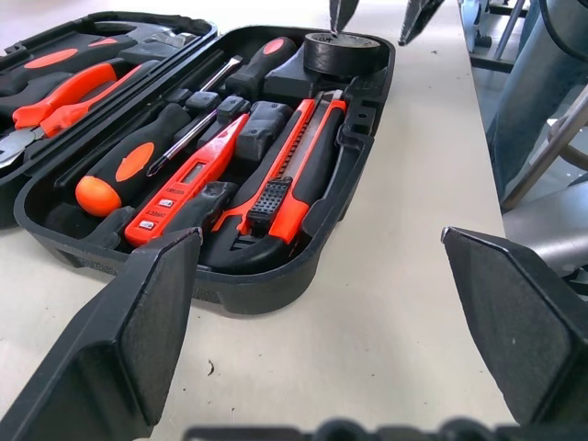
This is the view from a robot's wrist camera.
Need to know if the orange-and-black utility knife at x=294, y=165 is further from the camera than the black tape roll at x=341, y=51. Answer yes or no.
No.

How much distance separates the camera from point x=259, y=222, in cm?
Around 15.5 cm.

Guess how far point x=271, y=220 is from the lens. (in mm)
Around 155 mm.

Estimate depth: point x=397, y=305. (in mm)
Around 145 mm.

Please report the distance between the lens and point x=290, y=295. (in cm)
Around 14.3 cm.

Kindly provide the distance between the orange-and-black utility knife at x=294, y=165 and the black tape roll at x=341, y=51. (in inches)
Around 3.8 in.

